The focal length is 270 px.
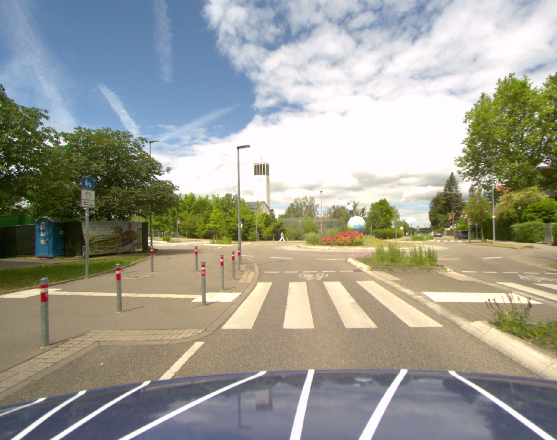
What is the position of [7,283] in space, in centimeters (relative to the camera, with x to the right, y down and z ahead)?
(-823, 200, 950)

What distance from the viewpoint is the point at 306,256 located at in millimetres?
16963

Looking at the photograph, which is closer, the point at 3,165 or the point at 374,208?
the point at 3,165

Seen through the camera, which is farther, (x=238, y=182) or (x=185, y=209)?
(x=185, y=209)

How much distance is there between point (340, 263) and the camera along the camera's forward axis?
13145mm

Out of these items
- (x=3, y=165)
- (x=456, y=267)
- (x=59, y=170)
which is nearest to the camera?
(x=3, y=165)

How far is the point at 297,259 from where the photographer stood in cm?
1543

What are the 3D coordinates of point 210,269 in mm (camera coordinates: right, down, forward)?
(-2660, 2031, 11411)

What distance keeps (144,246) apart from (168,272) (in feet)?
29.9

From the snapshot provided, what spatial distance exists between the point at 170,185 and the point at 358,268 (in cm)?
1284

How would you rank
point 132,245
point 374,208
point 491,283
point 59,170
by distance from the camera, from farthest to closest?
point 374,208 > point 132,245 > point 59,170 > point 491,283

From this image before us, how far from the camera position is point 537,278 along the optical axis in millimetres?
8291

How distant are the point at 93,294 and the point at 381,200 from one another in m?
58.5

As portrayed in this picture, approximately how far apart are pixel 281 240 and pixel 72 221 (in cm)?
2838

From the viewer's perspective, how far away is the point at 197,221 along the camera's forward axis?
4926cm

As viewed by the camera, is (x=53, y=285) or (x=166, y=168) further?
(x=166, y=168)

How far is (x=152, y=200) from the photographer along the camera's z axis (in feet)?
55.1

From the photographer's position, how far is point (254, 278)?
32.5 ft

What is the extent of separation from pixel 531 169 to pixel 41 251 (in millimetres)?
48002

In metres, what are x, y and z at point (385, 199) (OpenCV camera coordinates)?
(23.94, -4.57, 58.58)

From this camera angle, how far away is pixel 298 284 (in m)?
8.40

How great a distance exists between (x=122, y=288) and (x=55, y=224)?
11302 mm

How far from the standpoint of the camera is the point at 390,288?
7211 millimetres
